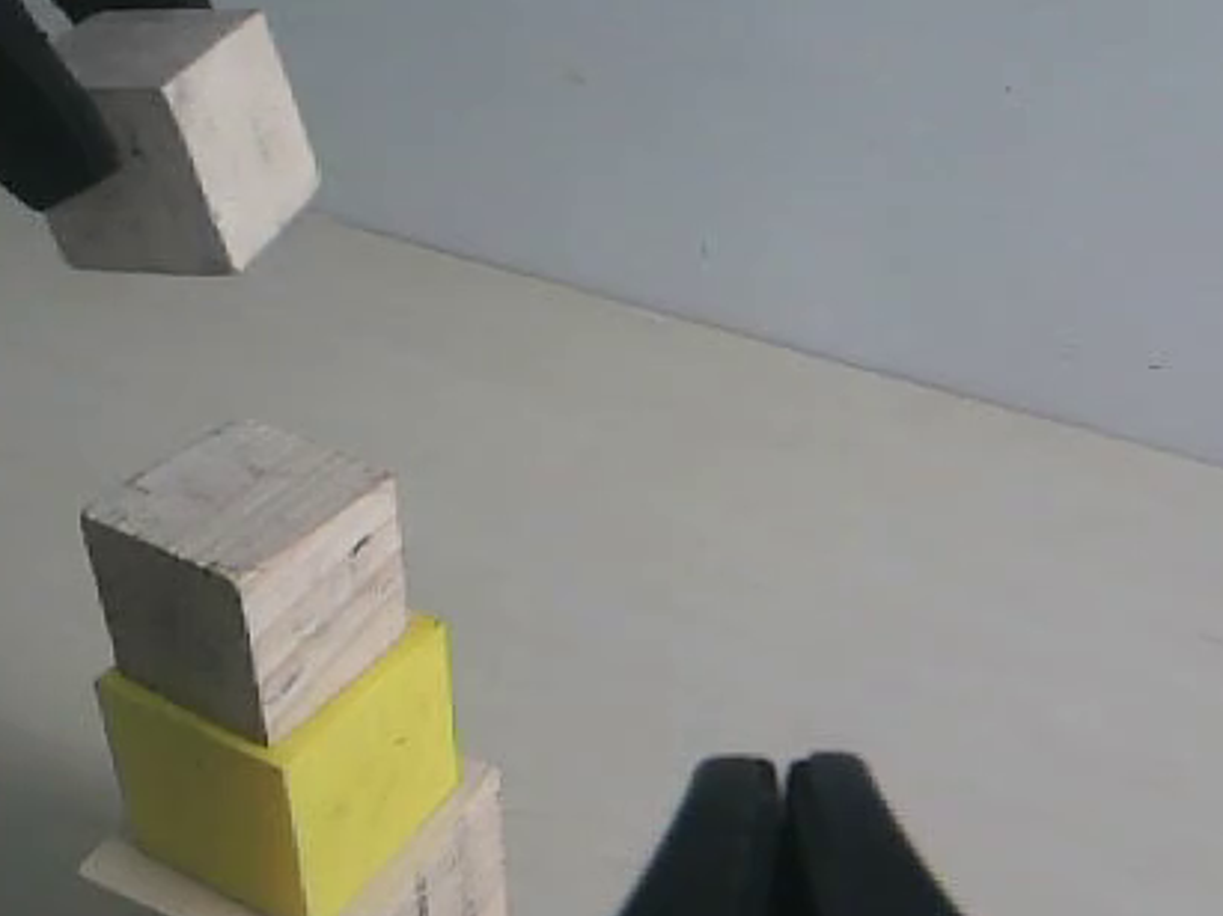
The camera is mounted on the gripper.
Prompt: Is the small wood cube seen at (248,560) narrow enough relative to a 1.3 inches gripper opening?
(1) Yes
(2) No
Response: 2

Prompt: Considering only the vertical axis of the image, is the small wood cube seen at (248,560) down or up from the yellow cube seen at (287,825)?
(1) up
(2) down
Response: 1

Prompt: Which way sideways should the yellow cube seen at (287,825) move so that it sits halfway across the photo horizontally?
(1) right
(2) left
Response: 1

